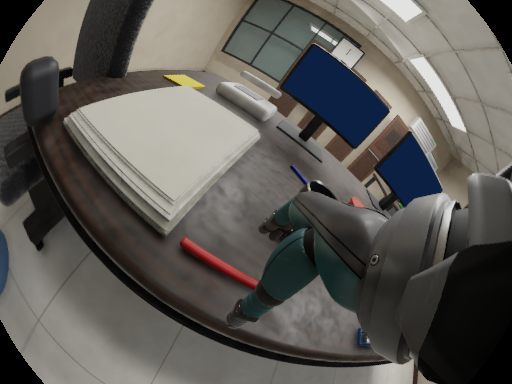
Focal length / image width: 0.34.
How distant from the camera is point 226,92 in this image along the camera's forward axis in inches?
23.39

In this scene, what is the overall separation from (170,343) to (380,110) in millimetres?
1419

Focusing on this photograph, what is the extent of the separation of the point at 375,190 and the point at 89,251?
514.9cm

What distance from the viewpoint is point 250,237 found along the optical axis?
263 mm

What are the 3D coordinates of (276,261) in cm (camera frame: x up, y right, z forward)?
(-3.8, 1.1, 8.9)

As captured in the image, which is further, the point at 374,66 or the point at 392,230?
the point at 374,66

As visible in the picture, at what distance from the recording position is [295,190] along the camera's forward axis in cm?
43.5

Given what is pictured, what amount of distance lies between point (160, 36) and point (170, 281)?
3.27 meters

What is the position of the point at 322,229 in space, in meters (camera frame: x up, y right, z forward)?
(-0.018, 0.031, 0.075)

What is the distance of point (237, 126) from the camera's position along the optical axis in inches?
16.71

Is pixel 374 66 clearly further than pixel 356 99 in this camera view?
Yes

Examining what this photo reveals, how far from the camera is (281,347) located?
0.16 meters

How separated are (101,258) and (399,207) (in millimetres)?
2994

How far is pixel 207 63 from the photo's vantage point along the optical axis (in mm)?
3292

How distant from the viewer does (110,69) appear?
0.30m

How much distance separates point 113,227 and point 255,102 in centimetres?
61.3

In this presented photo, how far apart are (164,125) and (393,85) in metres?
4.33

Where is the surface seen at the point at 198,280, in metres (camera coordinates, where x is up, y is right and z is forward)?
(-0.105, -0.068, 0.177)

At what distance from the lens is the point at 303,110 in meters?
3.39

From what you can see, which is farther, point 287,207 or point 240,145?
point 240,145

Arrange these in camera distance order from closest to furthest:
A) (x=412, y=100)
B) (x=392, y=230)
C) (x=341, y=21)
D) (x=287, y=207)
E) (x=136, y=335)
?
(x=392, y=230)
(x=287, y=207)
(x=136, y=335)
(x=341, y=21)
(x=412, y=100)

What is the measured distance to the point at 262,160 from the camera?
1.452 feet

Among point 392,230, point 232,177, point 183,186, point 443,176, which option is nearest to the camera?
point 392,230
